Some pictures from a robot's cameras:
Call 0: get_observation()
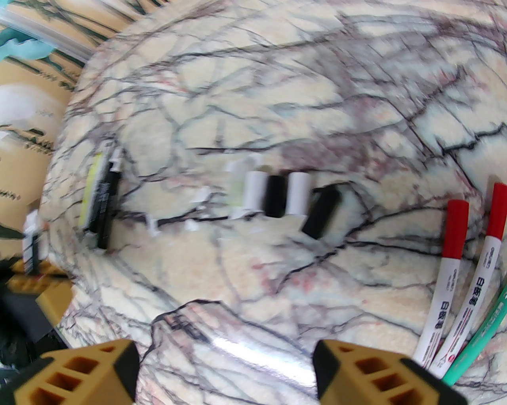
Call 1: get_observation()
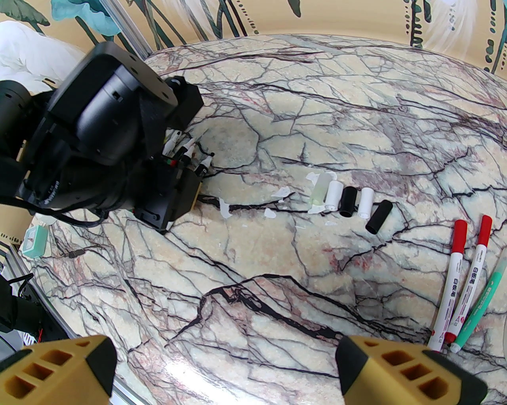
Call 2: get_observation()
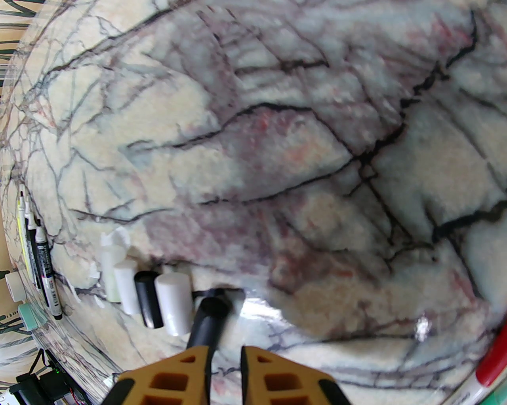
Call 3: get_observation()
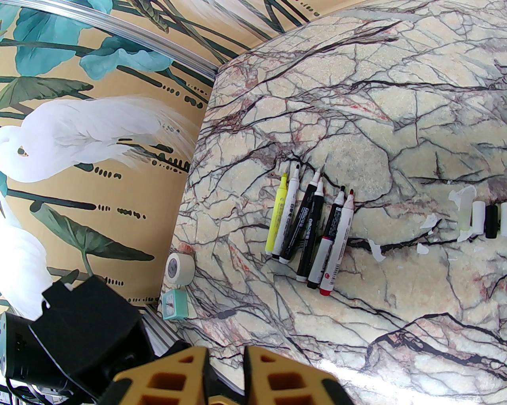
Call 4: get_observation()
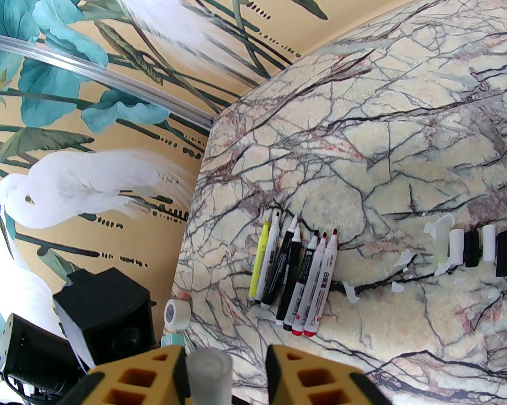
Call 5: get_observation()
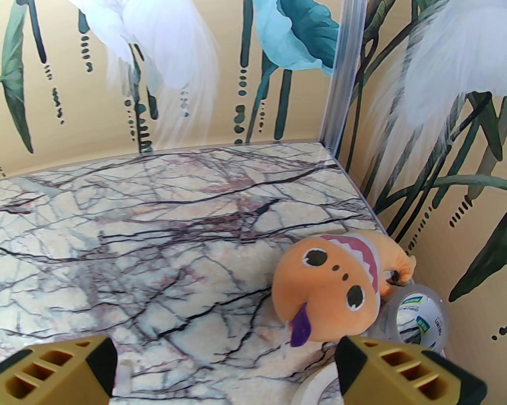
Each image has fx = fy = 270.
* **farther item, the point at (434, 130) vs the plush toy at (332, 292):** The point at (434, 130)
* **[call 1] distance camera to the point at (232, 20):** 53.8 cm
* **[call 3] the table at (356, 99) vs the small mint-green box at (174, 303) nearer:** The table
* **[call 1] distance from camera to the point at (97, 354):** 7.4 cm
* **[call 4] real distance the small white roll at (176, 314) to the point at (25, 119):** 65.8 cm
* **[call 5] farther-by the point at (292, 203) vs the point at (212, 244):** 6.0 cm
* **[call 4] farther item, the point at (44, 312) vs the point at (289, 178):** The point at (44, 312)
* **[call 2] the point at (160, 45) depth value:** 11.8 cm
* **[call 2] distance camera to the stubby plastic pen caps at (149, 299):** 13.1 cm
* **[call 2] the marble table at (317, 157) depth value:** 8.8 cm
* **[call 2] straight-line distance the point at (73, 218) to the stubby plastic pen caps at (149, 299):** 11.2 cm
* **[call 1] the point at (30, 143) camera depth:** 12.6 cm
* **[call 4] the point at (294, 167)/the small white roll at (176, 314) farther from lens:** The small white roll at (176, 314)
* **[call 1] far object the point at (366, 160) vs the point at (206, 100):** The point at (206, 100)
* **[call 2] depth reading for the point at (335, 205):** 8.7 cm
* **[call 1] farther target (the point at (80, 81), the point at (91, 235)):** The point at (91, 235)
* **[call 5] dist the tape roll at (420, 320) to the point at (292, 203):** 26.7 cm
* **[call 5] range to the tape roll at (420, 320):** 24.7 cm
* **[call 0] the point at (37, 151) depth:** 59.4 cm
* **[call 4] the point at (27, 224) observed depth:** 53.3 cm
